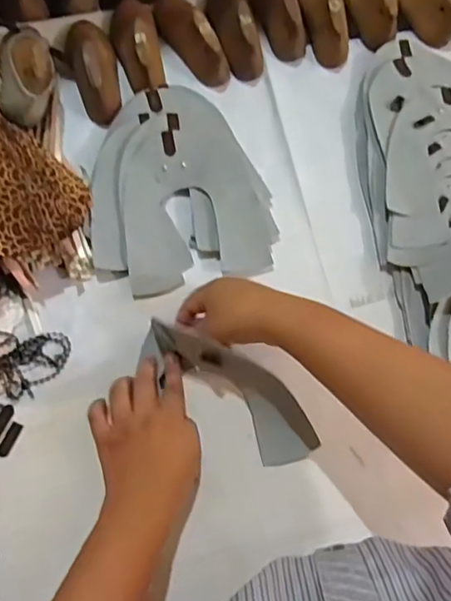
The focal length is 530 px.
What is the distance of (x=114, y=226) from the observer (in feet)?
1.731

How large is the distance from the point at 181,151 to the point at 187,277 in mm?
137

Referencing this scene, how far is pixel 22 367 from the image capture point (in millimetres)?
484

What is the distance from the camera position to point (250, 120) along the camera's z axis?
23.62 inches

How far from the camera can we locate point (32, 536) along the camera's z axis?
1.421 feet

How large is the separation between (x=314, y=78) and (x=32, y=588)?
59.0 cm

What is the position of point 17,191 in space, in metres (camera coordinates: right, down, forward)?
(-0.185, -0.096, 0.472)

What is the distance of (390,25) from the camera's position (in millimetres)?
614

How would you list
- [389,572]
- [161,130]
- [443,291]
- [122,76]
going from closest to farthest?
[389,572], [443,291], [161,130], [122,76]

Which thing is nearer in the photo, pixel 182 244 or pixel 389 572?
pixel 389 572

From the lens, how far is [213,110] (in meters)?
0.588

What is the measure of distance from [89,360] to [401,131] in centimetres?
39.7

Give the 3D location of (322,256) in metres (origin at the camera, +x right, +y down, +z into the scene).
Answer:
(0.097, -0.044, 0.543)

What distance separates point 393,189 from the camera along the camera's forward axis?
0.547 metres

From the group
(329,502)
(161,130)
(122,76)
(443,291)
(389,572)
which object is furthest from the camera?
(122,76)

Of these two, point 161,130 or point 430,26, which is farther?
point 430,26

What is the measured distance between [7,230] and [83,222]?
2.75 inches

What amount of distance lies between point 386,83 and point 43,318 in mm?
445

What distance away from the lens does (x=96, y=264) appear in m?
0.515

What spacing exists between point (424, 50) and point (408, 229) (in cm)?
24.7

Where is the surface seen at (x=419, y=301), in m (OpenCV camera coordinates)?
(0.183, 0.001, 0.509)

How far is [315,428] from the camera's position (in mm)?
477
